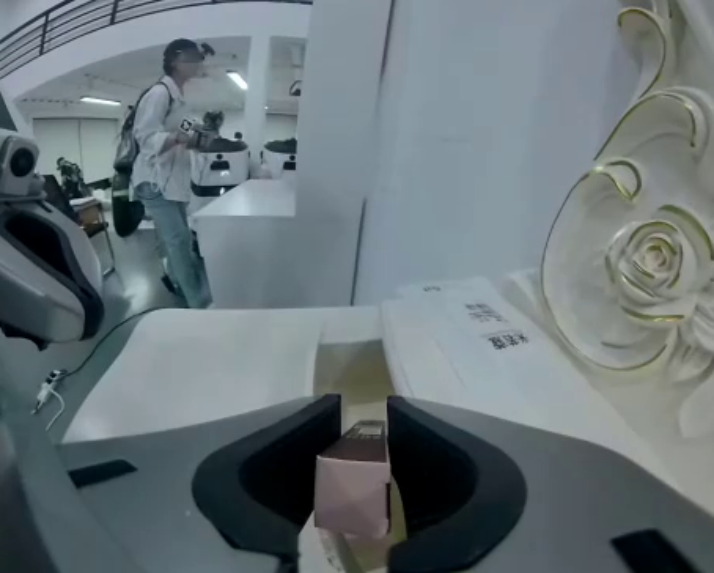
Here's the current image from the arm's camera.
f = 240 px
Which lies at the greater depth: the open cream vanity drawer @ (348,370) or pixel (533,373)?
open cream vanity drawer @ (348,370)

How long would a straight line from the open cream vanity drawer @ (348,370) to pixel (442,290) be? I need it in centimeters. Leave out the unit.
11.4

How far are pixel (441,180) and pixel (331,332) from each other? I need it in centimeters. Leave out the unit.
31.9

